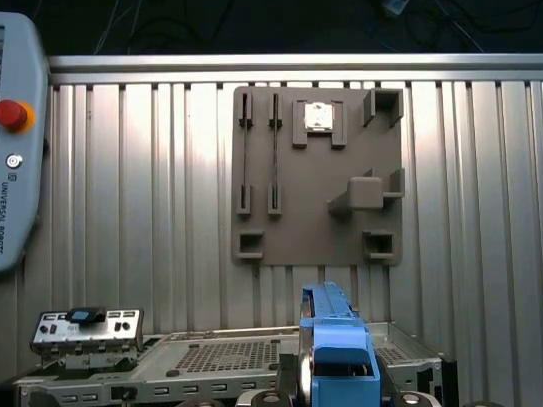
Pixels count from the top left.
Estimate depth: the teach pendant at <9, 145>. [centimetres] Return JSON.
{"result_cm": 43.8}
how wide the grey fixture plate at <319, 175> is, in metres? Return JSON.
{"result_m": 0.201}
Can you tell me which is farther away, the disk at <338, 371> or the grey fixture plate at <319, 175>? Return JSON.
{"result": "grey fixture plate"}
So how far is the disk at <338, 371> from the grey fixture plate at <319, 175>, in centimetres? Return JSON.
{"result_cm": 37.9}
